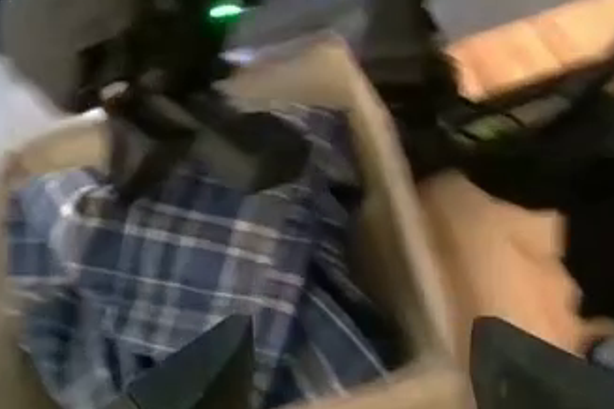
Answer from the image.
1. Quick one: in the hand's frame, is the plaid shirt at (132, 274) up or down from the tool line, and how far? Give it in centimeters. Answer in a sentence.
You'd move 9.5 cm down.
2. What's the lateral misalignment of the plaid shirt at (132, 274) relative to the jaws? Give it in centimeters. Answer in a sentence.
My estimate is 11.6 cm left.
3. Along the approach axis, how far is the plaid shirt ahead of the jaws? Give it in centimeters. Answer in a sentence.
That'd be 24.0 cm.
